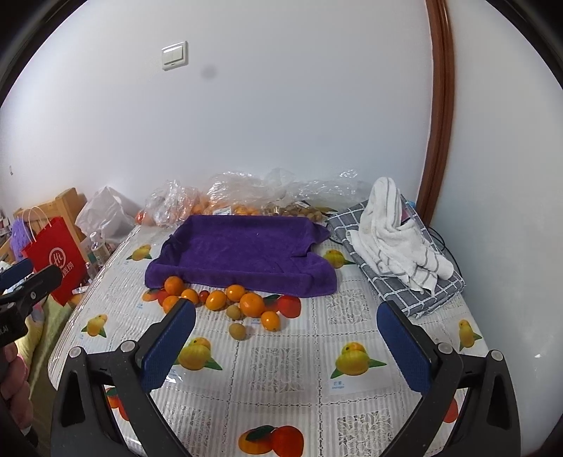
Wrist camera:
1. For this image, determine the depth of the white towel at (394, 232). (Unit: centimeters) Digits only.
38.7
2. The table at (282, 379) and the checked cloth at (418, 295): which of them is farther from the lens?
checked cloth
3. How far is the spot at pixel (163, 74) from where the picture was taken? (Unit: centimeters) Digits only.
43.6
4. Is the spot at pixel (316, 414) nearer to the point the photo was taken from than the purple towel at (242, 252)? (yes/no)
Yes
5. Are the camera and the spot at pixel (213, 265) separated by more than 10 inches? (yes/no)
Yes
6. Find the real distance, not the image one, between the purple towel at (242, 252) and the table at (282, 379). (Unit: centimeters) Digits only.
29.5
